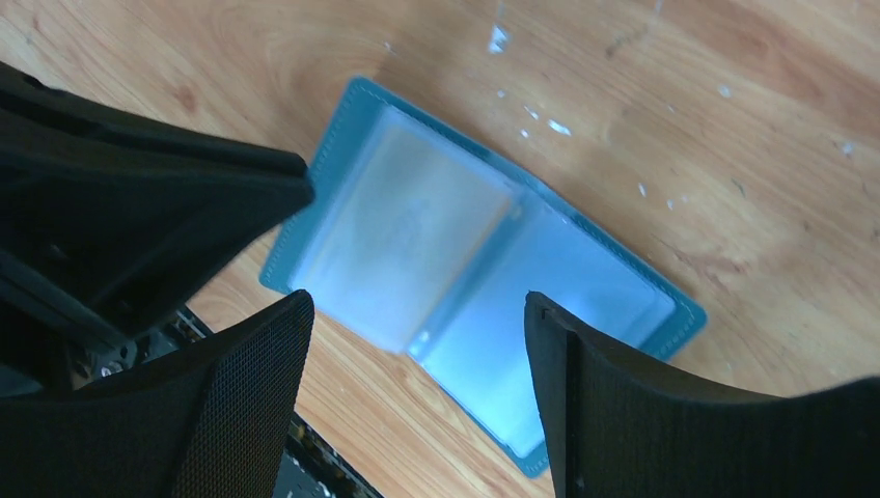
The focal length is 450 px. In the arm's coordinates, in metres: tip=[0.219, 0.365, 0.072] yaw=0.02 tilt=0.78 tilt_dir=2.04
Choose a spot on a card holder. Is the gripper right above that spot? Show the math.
Card holder: pixel (435, 232)
Where the gripper would land: (458, 278)
Error right in the picture ≈ -0.008 m
Error up in the picture ≈ 0.019 m
Picture right, in the arm's axes = (cos(yaw), sin(yaw)) = (cos(0.02), sin(0.02)) = (1.000, 0.020)
Picture up, in the arm's axes = (-sin(yaw), cos(yaw)) = (-0.020, 1.000)
Move = error right * picture right + error up * picture up = -0.008 * (1.000, 0.020) + 0.019 * (-0.020, 1.000) = (-0.008, 0.019) m
New position = tip + move = (0.219, 0.365) + (-0.008, 0.019) = (0.211, 0.384) m
Distance to move = sqrt((-0.008)^2 + 0.019^2) = 0.021 m
Lined up (within 0.02 m)? 0.021 >= 0.02, so no
